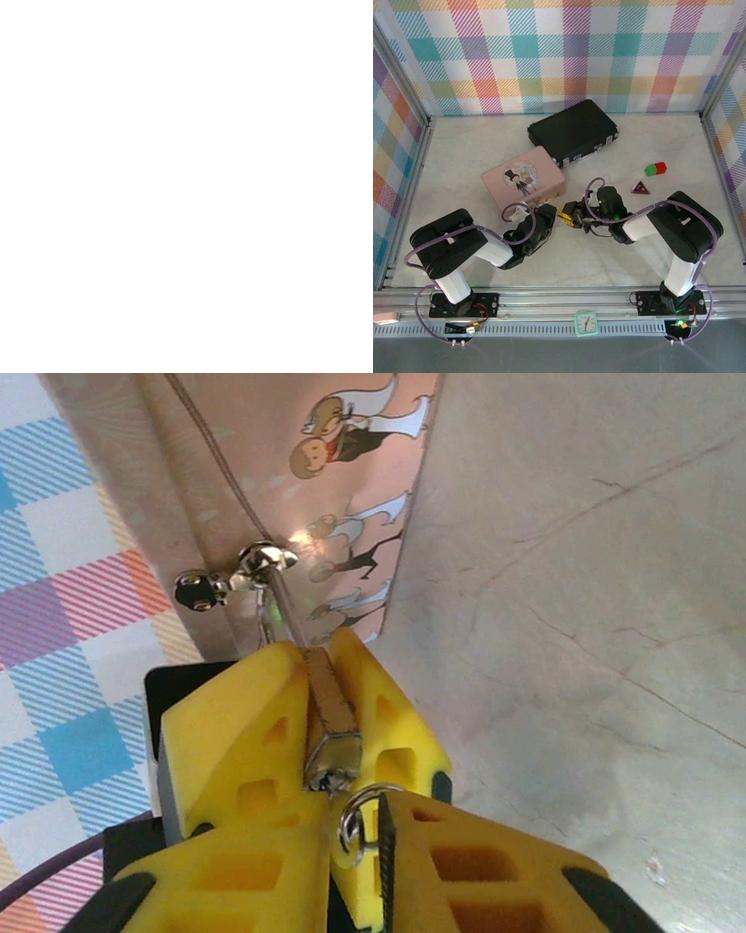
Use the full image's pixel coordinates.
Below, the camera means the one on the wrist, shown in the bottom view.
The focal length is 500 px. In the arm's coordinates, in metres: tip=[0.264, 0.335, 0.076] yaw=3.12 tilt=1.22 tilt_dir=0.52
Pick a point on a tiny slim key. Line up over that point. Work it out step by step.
Tiny slim key: at (342, 836)
Where the gripper would land: (630, 693)
Offset right in the image ≈ -0.001 m
Offset up in the image ≈ -0.012 m
Image right, in the arm's axes = (cos(yaw), sin(yaw)) = (cos(3.12), sin(3.12)) = (-1.000, 0.022)
Image up, in the arm's axes = (-sin(yaw), cos(yaw)) = (-0.022, -1.000)
Move = offset right × image right + offset up × image up = -0.001 × (-1.000, 0.022) + (-0.012) × (-0.022, -1.000) = (0.001, 0.012) m
New position = tip + move = (0.264, 0.335) + (0.001, 0.012) = (0.265, 0.347) m
Distance to move = √(0.001² + 0.012²) = 0.012 m
Lined up already (within 0.02 m)? 0.012 < 0.02, so yes
